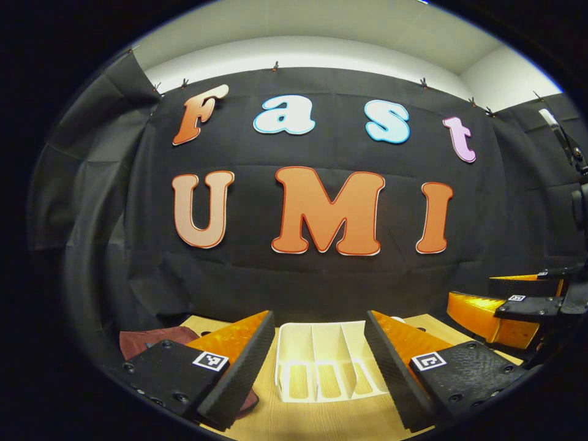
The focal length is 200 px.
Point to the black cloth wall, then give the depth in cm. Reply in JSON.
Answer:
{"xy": [318, 288], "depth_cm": 68.5}

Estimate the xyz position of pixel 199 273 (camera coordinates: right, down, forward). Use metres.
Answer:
(-0.392, 0.239, 0.709)

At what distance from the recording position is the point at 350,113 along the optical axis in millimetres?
639

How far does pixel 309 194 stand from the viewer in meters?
0.648

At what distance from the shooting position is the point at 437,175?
650mm

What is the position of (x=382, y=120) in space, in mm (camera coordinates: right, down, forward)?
(341, -464, 634)

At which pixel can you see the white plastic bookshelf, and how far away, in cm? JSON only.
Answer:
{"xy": [324, 368], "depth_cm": 40.3}

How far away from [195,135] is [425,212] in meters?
1.038

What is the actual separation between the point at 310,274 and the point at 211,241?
1.289ft

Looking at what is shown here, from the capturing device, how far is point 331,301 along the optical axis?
68.8 centimetres

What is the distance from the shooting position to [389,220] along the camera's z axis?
0.654 meters

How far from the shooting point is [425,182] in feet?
2.119

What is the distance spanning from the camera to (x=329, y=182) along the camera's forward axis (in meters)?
0.649

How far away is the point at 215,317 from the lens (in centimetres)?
73.9

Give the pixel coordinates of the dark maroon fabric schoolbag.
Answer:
(149, 339)

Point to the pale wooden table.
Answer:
(318, 422)

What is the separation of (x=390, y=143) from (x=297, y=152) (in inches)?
14.35

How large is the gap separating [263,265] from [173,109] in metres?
0.979
